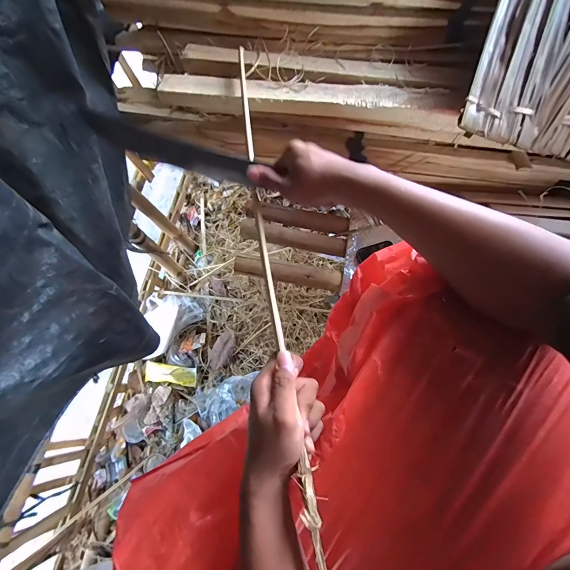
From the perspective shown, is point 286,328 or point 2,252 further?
point 286,328

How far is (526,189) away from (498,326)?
1.369ft

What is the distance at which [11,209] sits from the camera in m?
0.340

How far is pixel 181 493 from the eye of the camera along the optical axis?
0.348 metres

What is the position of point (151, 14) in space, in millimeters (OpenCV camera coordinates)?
(-258, -524, 615)

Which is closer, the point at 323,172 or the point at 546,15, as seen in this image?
the point at 323,172

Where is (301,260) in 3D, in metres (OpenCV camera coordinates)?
(0.064, -0.094, 1.193)

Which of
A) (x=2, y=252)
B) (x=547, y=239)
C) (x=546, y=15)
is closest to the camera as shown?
(x=547, y=239)

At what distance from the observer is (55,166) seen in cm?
41.2

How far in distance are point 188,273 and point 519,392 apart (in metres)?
1.078

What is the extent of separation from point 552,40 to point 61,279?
0.792 meters

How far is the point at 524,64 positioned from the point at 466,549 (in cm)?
63.8

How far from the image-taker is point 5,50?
33.0 cm

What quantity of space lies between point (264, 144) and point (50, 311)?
0.495 m

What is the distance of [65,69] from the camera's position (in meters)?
0.364

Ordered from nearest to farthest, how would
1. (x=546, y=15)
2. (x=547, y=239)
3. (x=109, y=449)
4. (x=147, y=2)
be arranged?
1. (x=547, y=239)
2. (x=546, y=15)
3. (x=147, y=2)
4. (x=109, y=449)

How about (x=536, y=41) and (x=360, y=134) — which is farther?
(x=360, y=134)

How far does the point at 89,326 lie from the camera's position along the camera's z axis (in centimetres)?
50.3

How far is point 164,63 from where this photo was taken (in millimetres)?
675

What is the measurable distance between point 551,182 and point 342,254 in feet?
1.347

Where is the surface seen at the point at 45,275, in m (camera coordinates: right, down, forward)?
(-0.319, -0.013, 0.423)

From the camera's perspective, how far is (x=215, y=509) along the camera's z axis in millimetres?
343

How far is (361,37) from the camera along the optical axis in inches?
23.47
